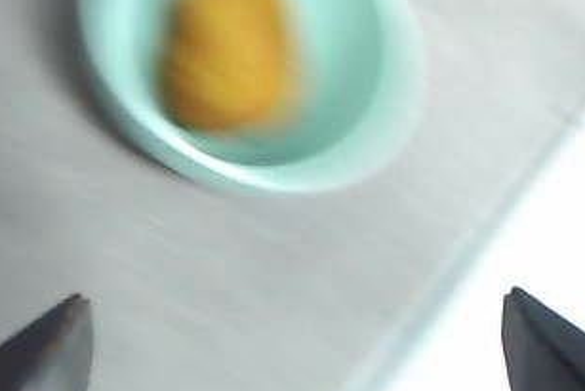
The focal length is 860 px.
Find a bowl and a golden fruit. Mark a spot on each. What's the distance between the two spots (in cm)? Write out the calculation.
Bowl: pixel (391, 58), depth ≈ 34.1 cm
Golden fruit: pixel (231, 48), depth ≈ 31.7 cm
Difference across the image ≈ 6.1 cm
Depth difference = 34.1 − 31.7 = 2.4 cm
Total distance = √(difference across the image² + depth difference²) = √(6.1² + 2.4²) = 6.6 cm
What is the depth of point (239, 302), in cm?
32.9
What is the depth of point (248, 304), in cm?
33.0
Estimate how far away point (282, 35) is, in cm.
33.3
